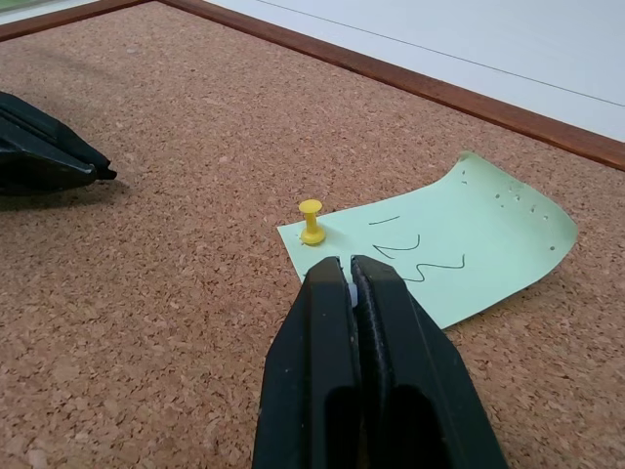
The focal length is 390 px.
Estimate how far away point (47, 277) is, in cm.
10.6
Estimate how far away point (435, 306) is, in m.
0.100
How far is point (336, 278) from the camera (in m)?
0.083
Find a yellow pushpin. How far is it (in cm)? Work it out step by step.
Pixel: (312, 222)
Edge pixels: (311, 199), (313, 245)
Size in pixels = √((313 − 311)² + (245 − 199)²) = 46 px
Physical size ≈ 1.4 cm
Depth = focal length × physical size ÷ size in pixels = 390 × 1.4 ÷ 46 = 11.9 cm
